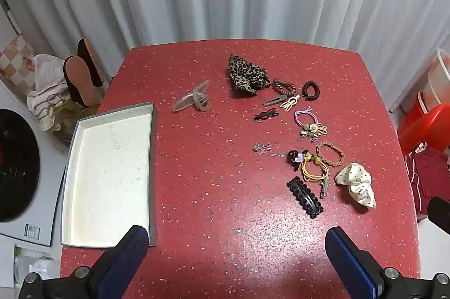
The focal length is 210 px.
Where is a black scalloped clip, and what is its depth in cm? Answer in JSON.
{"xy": [304, 197], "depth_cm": 35.0}
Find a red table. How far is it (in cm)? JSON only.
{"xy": [233, 258], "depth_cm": 31.6}
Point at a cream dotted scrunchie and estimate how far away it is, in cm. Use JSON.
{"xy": [357, 184], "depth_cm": 31.7}
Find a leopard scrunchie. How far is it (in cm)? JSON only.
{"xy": [247, 75], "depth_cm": 43.3}
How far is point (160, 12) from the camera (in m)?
0.625
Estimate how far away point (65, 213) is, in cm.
31.8
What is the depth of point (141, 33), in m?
0.663
